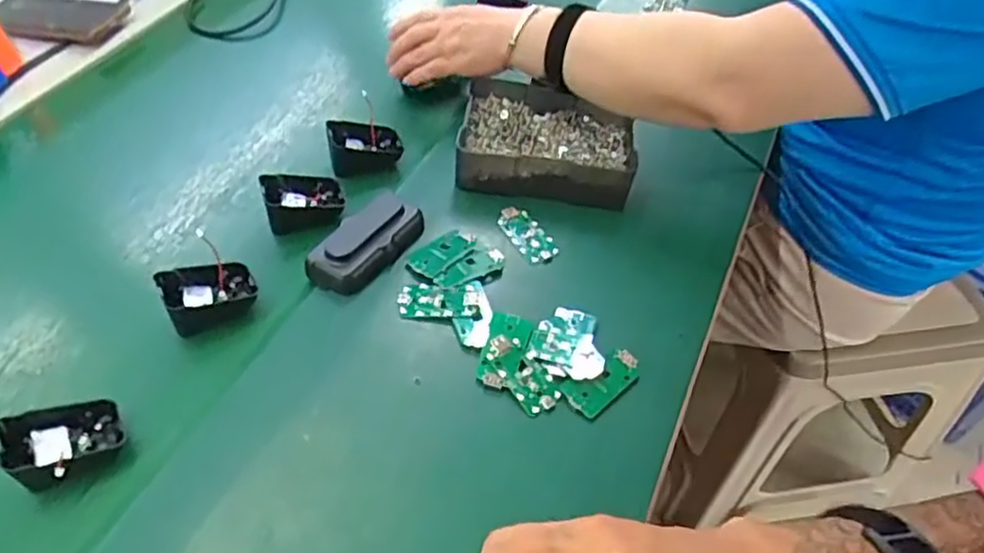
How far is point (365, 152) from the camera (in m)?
0.631
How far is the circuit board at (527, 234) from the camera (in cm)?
59.7
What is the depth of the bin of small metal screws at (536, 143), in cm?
64.5
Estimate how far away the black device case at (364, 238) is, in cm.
56.3
